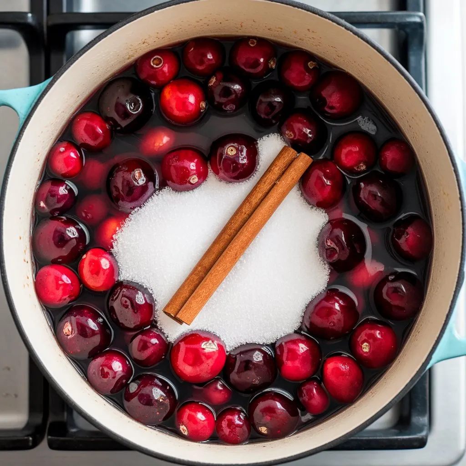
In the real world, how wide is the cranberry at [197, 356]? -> 0.8 inches
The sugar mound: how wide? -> 3.2 inches
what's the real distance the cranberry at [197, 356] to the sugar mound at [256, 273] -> 1.5 inches
